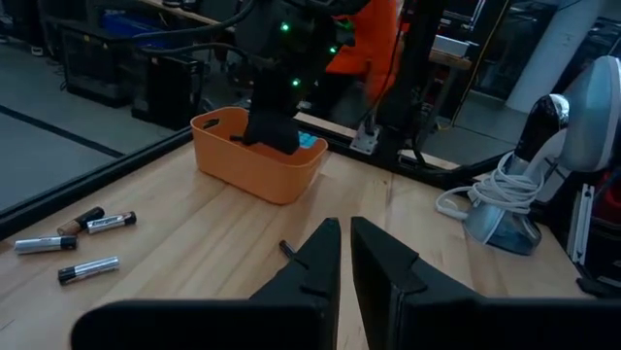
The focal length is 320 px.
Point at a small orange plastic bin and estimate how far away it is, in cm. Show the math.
Location: (273, 174)
Edge pixels: (192, 130), (312, 177)
Apparent size = √((312 - 192)² + (177 - 130)²) = 129 px
True size ≈ 19.6 cm
Distance from the camera = focal length × true size / apparent size = 320 × 19.6 / 129 = 48.6 cm
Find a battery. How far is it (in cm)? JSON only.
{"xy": [74, 273], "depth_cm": 29.8}
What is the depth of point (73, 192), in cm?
39.0
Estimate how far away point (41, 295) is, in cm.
28.5
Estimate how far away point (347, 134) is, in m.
0.776
